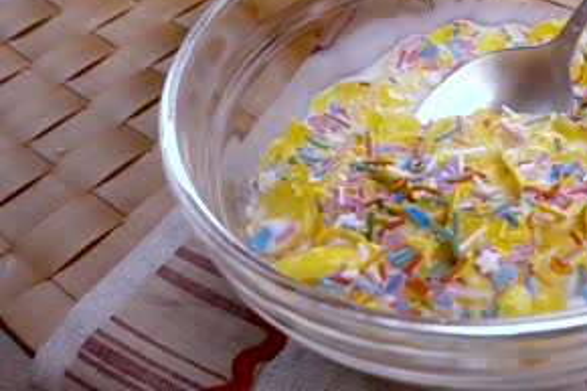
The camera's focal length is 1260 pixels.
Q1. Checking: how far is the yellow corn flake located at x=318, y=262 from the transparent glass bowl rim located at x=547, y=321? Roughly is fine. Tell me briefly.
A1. Looks like 0.08 m.

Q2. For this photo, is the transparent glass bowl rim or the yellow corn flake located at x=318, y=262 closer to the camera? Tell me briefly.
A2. The transparent glass bowl rim, I think.

